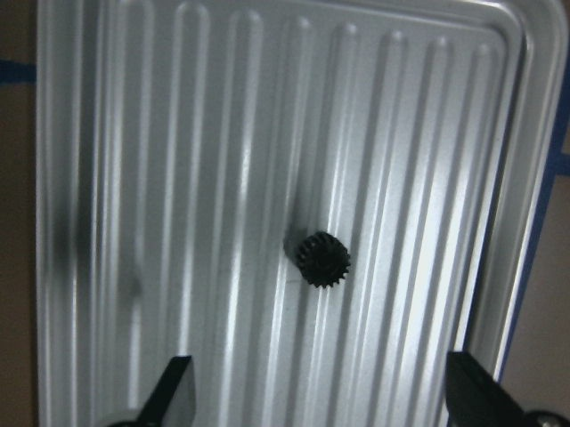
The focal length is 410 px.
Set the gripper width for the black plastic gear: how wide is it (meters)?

Roughly 0.021 metres

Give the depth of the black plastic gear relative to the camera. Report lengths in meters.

Roughly 0.170 metres

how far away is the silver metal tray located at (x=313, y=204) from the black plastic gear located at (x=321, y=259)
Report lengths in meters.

Roughly 0.024 metres

